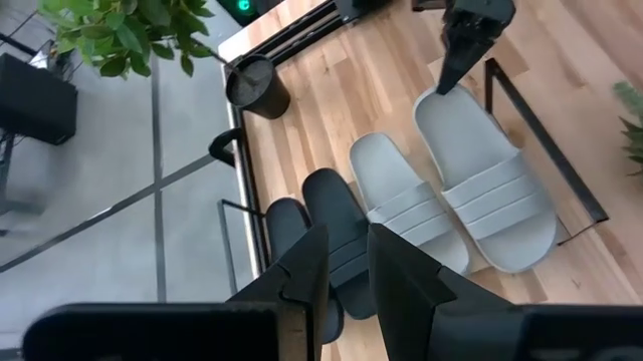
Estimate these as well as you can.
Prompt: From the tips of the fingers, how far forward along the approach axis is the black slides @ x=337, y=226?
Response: Approx. 14.2 inches

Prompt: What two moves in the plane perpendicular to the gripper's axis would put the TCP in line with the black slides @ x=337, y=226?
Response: Right 0.4 inches; down 7.2 inches

